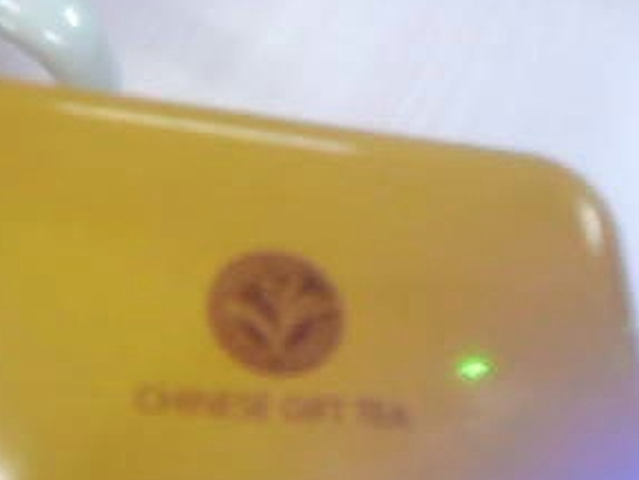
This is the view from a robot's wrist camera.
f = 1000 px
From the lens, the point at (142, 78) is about 0.27 metres away.
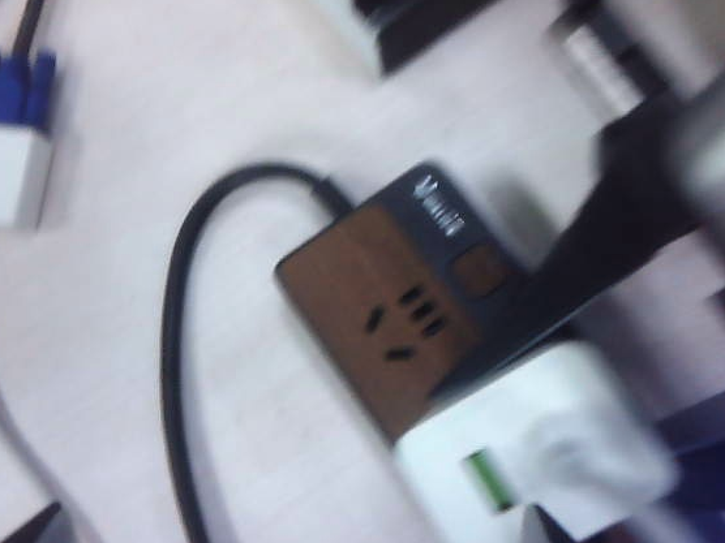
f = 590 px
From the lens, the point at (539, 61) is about 0.24 metres away.
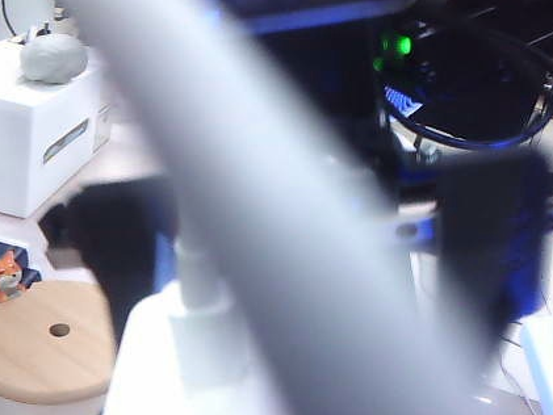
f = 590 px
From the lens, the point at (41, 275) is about 0.54 metres away.
